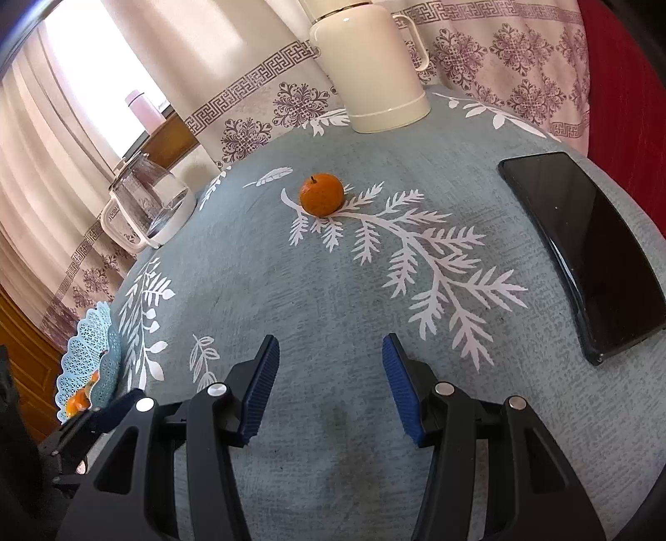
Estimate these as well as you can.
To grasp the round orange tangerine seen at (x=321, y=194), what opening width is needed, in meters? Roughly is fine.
The round orange tangerine seen at (x=321, y=194) measures 0.04 meters across.
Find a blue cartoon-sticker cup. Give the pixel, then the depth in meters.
The camera can't see the blue cartoon-sticker cup from here.
